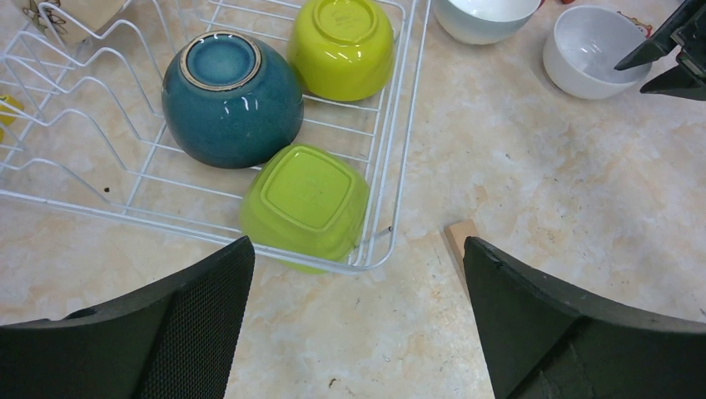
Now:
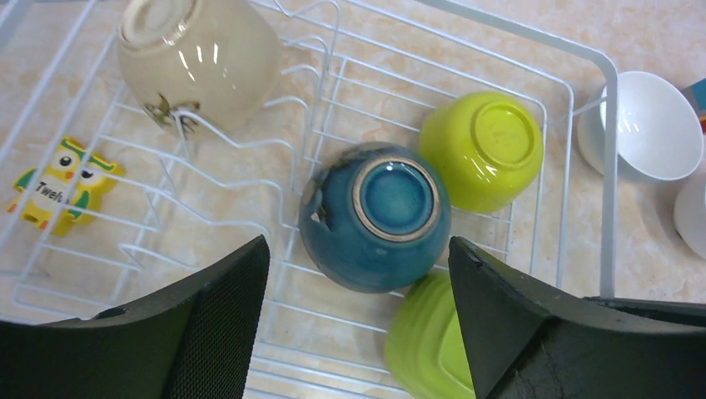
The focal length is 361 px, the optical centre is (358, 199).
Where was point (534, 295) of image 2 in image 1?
on the gripper
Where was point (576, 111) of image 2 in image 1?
out of view
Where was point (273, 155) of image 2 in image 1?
[156, 77]
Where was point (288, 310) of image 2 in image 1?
[179, 194]
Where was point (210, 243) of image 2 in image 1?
[104, 151]
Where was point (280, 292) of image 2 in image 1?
[170, 181]
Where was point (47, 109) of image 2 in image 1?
out of view
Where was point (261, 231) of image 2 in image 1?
[150, 136]
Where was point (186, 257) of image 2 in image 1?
[82, 165]
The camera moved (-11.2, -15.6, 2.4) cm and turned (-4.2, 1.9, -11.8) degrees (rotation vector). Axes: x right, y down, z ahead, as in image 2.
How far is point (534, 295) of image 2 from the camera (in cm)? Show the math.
In image 1: it moves with the camera, so can't triangulate
Estimated depth ~ 8.7 cm
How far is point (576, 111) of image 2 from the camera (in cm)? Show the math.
In image 1: out of view, so can't triangulate
Estimated depth ~ 39.9 cm
